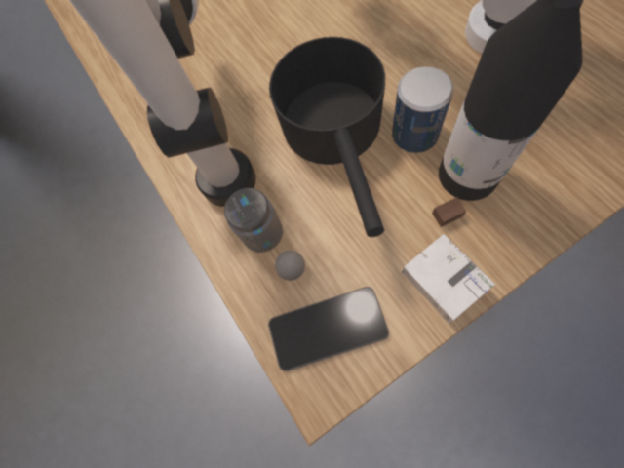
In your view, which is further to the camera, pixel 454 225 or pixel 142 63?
pixel 454 225

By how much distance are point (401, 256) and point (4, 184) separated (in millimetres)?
1710

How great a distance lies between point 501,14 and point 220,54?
0.48 meters

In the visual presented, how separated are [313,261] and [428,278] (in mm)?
163

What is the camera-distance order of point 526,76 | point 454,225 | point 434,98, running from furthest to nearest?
1. point 454,225
2. point 434,98
3. point 526,76

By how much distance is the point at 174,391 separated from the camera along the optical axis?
1192mm

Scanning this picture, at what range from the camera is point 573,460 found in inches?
39.81

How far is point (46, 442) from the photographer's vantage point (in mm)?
1184

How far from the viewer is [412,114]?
0.52 metres

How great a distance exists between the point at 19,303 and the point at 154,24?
141.5cm

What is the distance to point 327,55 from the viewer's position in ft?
2.01

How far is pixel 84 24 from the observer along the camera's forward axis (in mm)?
800

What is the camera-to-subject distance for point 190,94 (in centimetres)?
42.5

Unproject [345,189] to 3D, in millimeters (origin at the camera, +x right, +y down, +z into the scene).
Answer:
(52, -69, 598)

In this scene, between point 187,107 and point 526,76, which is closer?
point 526,76

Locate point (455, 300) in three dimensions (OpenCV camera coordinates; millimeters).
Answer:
(184, 86, 492)

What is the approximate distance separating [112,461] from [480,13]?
1.45m

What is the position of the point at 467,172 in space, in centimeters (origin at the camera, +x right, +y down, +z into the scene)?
(20.4, -8.1, 50.3)

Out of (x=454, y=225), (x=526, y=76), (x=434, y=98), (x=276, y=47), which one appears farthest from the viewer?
(x=276, y=47)

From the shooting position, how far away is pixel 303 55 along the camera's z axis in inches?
23.76

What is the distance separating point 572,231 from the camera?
1.754 feet

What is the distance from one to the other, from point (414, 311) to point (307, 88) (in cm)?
41.4
